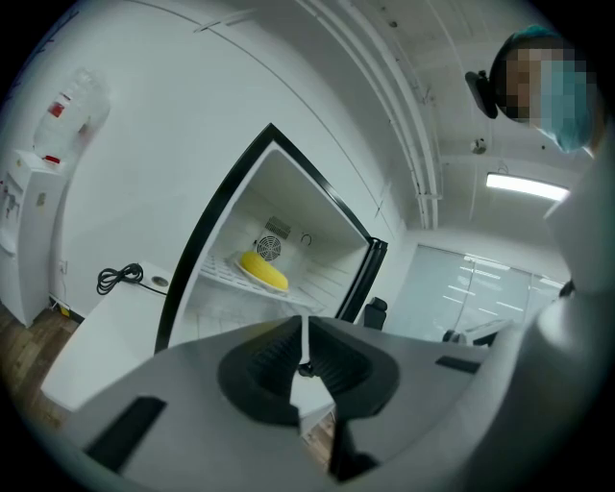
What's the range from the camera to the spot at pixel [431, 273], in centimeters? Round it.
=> 204
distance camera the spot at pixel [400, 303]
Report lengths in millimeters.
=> 2223
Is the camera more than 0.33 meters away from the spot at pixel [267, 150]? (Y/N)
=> N
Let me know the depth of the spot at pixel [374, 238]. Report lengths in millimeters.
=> 421
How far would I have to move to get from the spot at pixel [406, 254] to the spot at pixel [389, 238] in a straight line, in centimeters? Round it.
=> 76
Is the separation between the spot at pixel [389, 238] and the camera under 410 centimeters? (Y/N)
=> Y
